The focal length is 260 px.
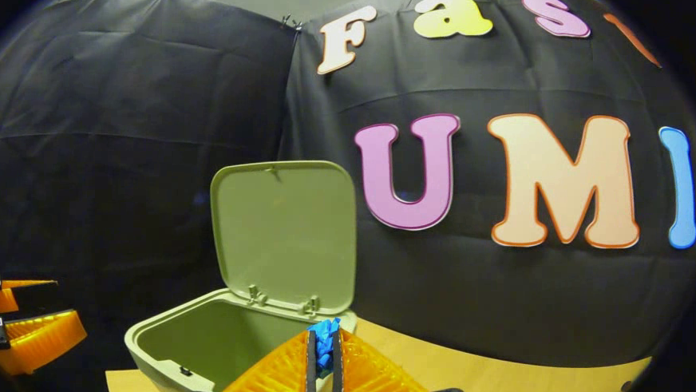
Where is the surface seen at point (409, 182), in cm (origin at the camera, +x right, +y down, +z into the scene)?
(14.5, -3.8, 59.1)

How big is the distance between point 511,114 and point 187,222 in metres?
0.91

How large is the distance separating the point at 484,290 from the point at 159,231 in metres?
0.86

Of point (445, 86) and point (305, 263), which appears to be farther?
point (445, 86)

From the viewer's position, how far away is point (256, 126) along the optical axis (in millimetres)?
837

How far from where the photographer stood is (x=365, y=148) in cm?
66.1

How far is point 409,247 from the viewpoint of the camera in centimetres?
56.8

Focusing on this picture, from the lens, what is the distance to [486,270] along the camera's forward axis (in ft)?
1.47

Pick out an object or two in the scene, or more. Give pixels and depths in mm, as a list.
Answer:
- bin (189, 344): 206 mm

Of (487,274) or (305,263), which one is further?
(487,274)

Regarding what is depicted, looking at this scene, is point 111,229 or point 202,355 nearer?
point 202,355

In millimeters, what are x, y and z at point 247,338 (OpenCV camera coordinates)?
(-137, 225, 282)

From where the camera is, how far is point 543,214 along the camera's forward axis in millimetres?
386

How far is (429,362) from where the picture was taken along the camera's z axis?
1.601ft

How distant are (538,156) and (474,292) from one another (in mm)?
346

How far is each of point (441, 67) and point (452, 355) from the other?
0.84m

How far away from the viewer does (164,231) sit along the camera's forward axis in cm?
59.7

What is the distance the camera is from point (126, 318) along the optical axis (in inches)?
20.03
